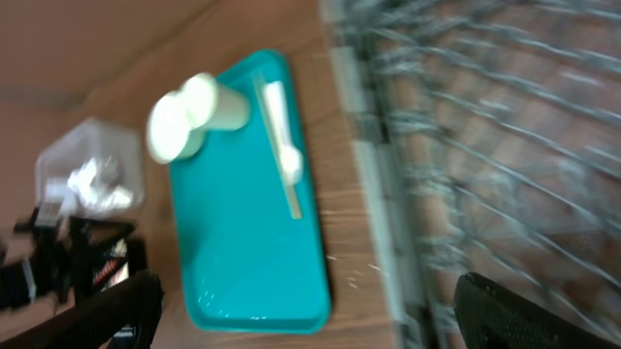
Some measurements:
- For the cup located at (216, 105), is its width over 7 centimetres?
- Yes.
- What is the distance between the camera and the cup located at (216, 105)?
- 43.1 centimetres.
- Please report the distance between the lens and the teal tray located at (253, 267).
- 48.7 centimetres.
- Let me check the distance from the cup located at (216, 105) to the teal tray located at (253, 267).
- 24.9 centimetres.
